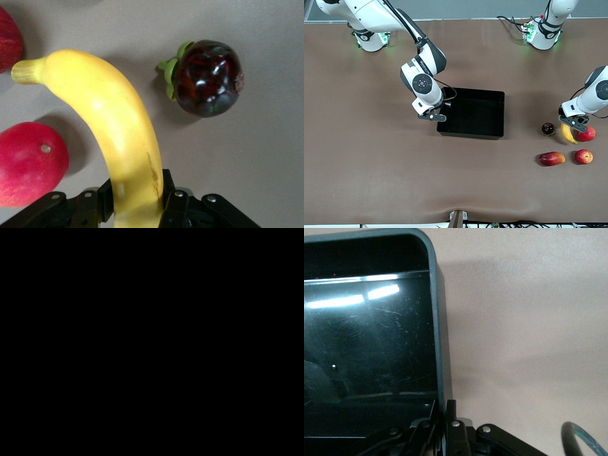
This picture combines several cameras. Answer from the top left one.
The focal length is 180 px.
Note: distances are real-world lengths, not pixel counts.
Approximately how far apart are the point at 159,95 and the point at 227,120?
0.248 ft

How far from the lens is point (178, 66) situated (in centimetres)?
15.0

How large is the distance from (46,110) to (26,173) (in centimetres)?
7.7

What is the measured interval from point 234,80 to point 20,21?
0.21 meters

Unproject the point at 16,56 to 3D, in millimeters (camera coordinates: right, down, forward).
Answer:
(-131, -57, 175)

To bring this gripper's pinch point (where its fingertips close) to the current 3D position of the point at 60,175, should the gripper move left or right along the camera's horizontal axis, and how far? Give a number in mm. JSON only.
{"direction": "left", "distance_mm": 79}

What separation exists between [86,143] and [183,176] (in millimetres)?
118

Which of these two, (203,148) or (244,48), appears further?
(203,148)

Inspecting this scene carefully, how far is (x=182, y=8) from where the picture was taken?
0.17 m

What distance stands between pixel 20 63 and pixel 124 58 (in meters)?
0.09

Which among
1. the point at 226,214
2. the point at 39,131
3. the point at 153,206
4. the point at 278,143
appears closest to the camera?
the point at 226,214

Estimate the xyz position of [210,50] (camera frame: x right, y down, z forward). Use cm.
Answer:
(4.1, -4.7, 13.3)

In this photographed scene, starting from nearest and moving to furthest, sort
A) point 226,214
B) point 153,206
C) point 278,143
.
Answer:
point 226,214 < point 153,206 < point 278,143

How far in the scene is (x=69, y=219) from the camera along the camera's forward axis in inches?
4.10

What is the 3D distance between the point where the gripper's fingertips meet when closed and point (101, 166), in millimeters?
72

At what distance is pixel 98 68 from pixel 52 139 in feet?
0.33

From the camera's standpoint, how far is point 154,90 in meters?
0.19

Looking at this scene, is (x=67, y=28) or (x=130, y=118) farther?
(x=67, y=28)

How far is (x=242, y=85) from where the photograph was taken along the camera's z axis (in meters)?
0.14

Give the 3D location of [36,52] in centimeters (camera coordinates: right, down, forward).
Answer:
(-12.3, -6.7, 19.2)

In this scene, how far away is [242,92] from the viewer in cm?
18.5

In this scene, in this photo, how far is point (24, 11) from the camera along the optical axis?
0.604 feet

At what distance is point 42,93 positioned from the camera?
0.20m

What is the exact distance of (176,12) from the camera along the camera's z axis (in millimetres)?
174

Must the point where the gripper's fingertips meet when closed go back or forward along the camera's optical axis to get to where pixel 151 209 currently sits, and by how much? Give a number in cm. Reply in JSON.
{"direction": "back", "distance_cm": 4.7}

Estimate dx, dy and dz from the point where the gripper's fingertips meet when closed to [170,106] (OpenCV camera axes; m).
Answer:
(0.028, -0.072, 0.029)

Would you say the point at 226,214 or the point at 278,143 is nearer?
the point at 226,214
